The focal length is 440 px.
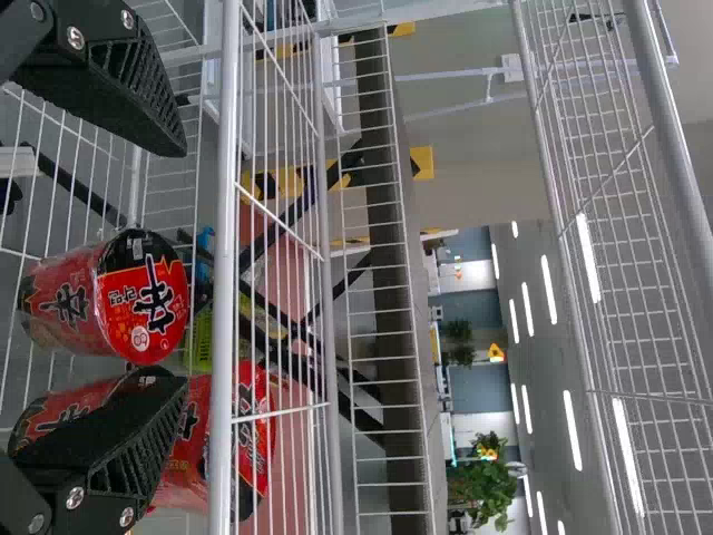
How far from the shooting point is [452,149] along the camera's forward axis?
164.2 centimetres

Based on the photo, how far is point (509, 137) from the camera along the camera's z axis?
1.605m

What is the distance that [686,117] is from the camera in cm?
148.2

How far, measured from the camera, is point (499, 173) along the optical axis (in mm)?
1739

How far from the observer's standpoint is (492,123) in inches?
64.33

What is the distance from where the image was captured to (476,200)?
197.3cm
